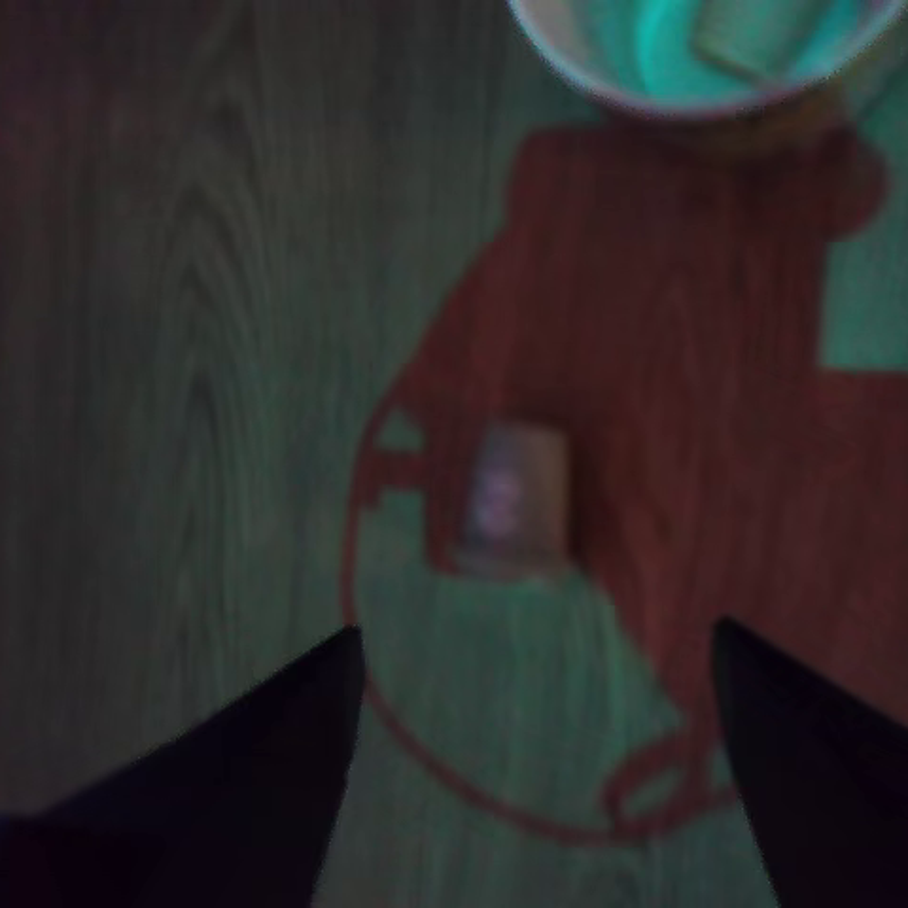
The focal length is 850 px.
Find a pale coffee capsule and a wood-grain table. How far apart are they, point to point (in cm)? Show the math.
Pale coffee capsule: pixel (509, 498), depth: about 23.7 cm
Wood-grain table: pixel (116, 379), depth: about 32.5 cm
Gap across the image: about 15.4 cm
Depth gap = 32.5 - 23.7 = 8.8 cm
Straight-line distance = sqrt(gap across the image^2 + depth gap^2) = sqrt(15.4^2 + 8.8^2) = 17.7 cm
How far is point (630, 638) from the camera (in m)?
0.256
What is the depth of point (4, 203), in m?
0.336
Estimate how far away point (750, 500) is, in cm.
23.6
